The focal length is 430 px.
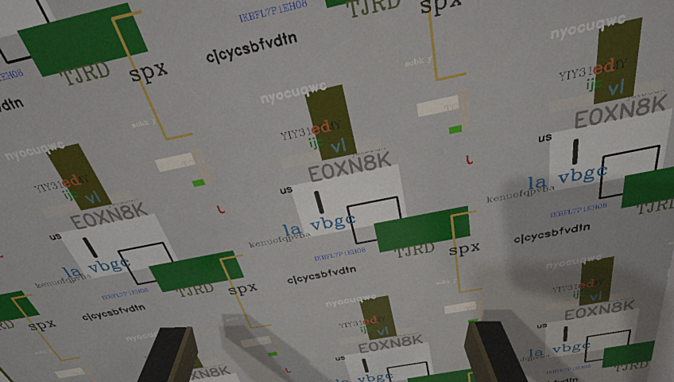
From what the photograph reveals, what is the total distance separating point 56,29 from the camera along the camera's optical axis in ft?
0.296

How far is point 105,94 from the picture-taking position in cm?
9.7

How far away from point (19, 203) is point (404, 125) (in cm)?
9.9

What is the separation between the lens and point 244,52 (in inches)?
3.66

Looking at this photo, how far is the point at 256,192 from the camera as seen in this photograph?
110mm

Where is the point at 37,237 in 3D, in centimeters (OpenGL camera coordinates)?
(-8.0, -1.3, -11.6)

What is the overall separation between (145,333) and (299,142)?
82 mm

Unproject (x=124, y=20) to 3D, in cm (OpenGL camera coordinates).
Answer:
(-4.4, 3.5, -8.9)

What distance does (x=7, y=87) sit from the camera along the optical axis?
96 millimetres

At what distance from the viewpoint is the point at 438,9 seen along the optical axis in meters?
0.089

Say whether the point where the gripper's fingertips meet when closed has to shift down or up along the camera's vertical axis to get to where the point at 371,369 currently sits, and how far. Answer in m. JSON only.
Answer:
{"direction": "down", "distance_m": 0.021}

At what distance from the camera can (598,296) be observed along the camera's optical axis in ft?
0.422

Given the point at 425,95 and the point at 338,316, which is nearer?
the point at 425,95

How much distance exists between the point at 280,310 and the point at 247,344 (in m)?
0.019

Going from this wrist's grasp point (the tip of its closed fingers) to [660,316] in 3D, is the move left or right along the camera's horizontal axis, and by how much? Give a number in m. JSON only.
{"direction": "right", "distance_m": 0.101}

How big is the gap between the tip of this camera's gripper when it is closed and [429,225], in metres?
0.039

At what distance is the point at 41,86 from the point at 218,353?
9.1 cm

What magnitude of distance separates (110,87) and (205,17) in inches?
1.09

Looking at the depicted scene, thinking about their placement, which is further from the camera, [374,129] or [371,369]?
[371,369]

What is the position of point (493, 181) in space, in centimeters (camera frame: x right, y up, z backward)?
(3.9, 0.3, -10.9)

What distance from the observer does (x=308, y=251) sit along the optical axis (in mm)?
119

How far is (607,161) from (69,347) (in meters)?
0.165

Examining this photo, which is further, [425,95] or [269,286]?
[269,286]

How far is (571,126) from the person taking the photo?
0.102 meters

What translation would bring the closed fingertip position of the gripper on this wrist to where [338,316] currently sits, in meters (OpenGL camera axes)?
(0.002, 0.000, -0.018)
